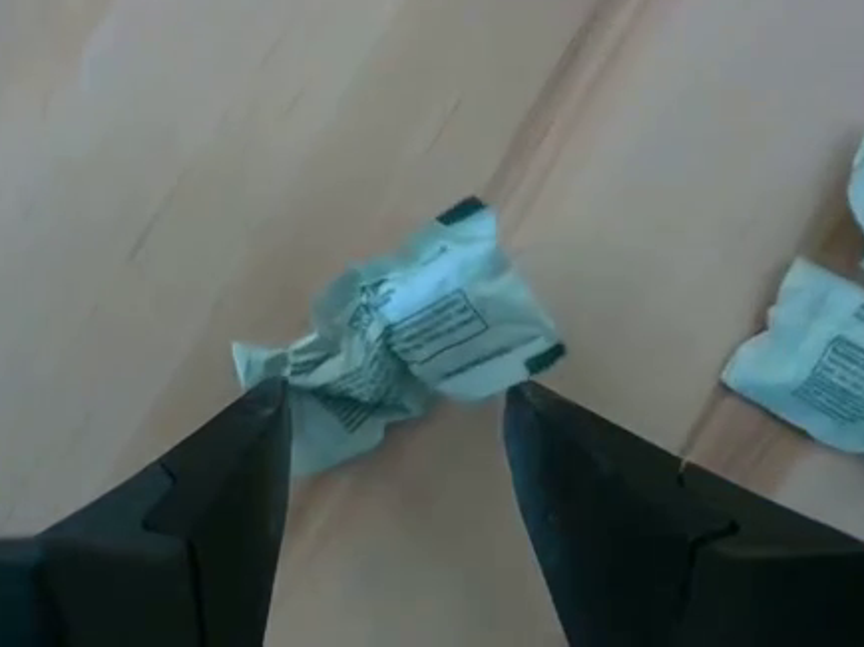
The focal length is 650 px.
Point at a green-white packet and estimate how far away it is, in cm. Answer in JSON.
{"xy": [431, 321], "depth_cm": 9.9}
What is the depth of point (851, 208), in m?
0.112
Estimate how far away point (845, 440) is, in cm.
11.4
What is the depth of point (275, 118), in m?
0.114
